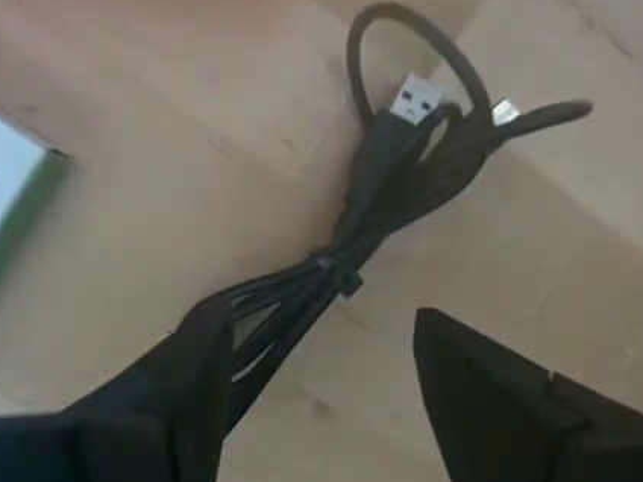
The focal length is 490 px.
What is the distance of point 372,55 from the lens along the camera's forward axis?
0.139m

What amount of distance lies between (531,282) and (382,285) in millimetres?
45

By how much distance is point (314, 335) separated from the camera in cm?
14.2

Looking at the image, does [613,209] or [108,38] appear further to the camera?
[613,209]

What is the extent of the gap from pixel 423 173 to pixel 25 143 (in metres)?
0.100

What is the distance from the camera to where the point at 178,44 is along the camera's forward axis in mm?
131

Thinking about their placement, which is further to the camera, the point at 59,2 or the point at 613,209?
the point at 613,209

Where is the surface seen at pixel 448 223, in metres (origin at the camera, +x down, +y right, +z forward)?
(-0.005, 0.037, 0.146)

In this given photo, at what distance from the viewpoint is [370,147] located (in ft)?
0.437

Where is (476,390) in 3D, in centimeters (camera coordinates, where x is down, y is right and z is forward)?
(2.4, 2.4, 7.9)

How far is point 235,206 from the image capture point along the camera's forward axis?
0.448 feet

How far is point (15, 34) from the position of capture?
0.410ft

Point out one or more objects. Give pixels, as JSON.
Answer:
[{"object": "bundled black cable", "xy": [372, 197]}]

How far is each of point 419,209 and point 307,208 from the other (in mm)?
31

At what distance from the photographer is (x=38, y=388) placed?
0.133m

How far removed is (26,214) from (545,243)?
0.146 m

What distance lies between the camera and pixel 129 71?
0.130 m
